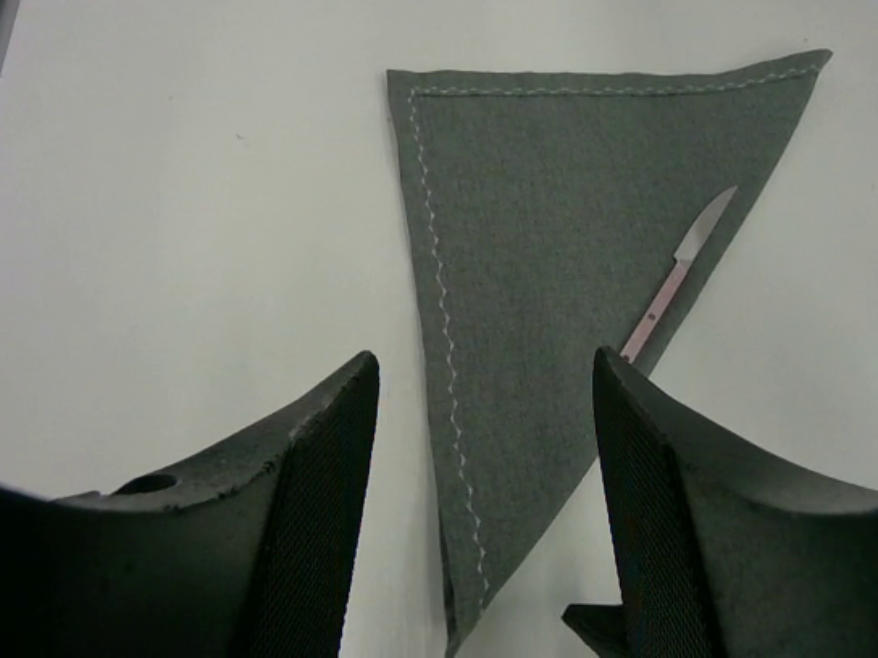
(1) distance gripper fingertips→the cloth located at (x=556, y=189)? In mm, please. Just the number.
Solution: 437
